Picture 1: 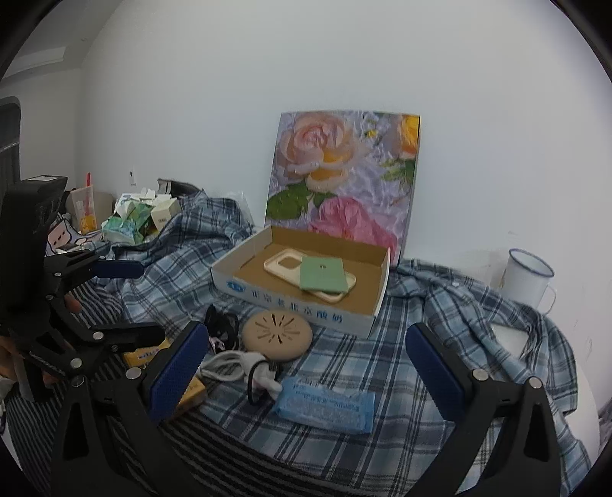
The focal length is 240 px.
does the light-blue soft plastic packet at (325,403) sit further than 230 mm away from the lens no
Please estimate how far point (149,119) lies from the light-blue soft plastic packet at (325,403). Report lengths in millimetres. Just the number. 1069
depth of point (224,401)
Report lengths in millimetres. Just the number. 183
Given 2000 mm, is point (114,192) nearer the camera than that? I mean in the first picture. yes
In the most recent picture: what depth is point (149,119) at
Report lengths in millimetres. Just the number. 680
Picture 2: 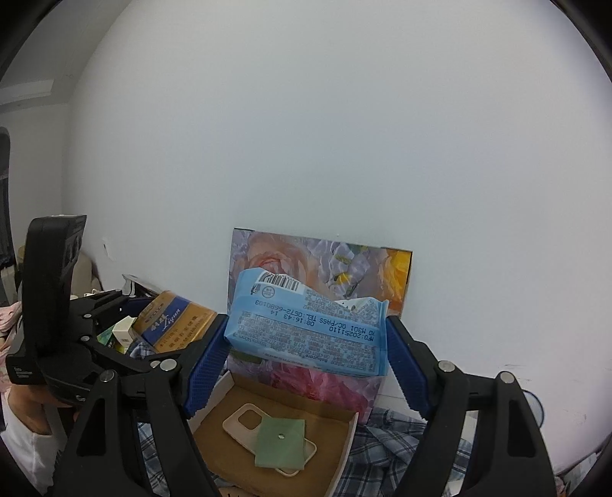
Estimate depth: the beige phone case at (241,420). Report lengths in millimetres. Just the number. 312
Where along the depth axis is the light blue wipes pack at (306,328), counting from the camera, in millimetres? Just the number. 93
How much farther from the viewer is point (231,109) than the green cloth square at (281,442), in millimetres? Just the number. 100
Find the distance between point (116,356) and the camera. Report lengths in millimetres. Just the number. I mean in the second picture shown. 103
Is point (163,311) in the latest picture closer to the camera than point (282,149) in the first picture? yes
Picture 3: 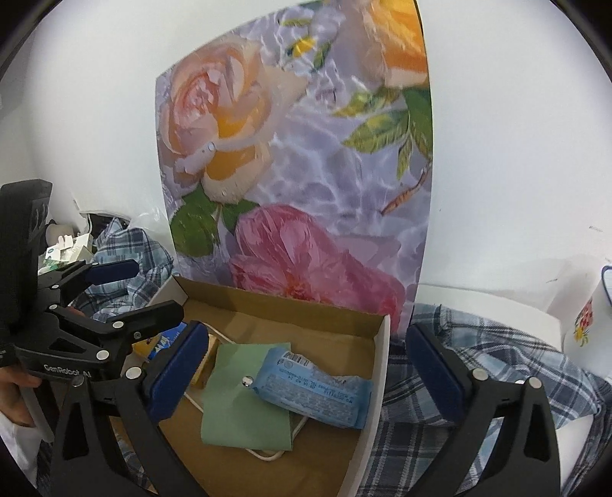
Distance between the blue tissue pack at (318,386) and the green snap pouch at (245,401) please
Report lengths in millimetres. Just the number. 61
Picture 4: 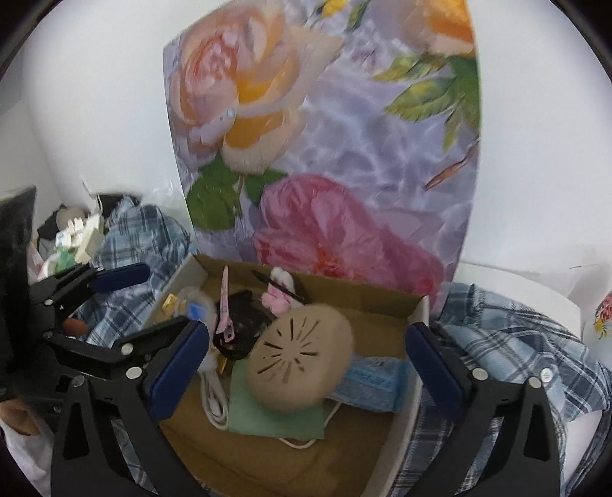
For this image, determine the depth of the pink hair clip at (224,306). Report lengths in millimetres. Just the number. 178
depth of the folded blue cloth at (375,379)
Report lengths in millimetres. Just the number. 133
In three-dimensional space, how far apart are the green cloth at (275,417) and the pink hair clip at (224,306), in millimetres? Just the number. 95
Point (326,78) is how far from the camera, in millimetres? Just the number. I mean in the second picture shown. 289
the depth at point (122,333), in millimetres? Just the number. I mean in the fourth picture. 225
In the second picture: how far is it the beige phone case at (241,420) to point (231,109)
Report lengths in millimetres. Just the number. 554
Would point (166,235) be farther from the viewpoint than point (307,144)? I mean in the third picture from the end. yes
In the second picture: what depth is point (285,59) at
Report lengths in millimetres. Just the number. 304
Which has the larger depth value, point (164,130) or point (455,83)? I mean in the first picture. point (164,130)
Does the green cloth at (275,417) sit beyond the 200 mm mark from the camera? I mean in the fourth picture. no
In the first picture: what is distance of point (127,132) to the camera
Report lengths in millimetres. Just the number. 780
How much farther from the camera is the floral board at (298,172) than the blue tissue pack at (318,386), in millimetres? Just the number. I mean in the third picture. 28
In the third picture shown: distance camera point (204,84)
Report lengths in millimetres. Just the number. 168
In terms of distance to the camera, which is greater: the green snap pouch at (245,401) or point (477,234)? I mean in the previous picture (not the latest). point (477,234)
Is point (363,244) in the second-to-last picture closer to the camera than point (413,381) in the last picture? no
